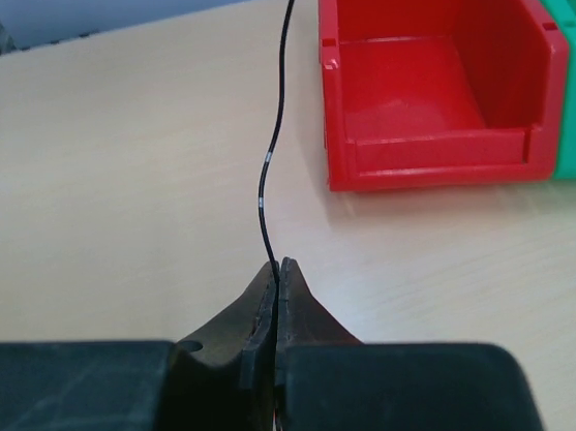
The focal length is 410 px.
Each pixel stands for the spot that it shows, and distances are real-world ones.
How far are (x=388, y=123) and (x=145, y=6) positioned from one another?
30.5 cm

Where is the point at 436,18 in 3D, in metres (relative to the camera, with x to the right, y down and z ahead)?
(0.115, -0.152, 0.311)

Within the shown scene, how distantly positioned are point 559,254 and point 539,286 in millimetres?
25

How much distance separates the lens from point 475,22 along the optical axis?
11.13 inches

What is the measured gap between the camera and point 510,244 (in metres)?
0.222

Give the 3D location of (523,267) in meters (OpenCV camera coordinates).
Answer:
(0.126, 0.028, 0.214)

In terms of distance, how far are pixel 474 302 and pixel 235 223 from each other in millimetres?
139

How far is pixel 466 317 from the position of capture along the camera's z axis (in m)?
0.202

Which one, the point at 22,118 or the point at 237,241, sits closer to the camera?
the point at 237,241

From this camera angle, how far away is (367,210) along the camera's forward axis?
244 mm

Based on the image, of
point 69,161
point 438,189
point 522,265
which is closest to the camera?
point 522,265

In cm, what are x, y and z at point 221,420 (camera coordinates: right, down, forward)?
(-0.8, 2.6, 5.2)

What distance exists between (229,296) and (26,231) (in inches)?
5.66

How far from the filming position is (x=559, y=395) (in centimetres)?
17.8

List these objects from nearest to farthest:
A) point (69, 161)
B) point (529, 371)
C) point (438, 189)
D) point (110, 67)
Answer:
point (529, 371) → point (438, 189) → point (69, 161) → point (110, 67)

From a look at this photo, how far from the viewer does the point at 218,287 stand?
0.225 m

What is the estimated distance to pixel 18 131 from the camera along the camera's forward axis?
1.033ft

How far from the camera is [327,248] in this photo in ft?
0.761

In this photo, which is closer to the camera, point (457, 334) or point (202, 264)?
point (457, 334)

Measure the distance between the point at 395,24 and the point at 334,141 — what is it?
0.166 m

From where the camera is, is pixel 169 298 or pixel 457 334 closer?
pixel 457 334

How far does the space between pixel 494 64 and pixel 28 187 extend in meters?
0.319

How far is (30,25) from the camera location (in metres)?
0.422
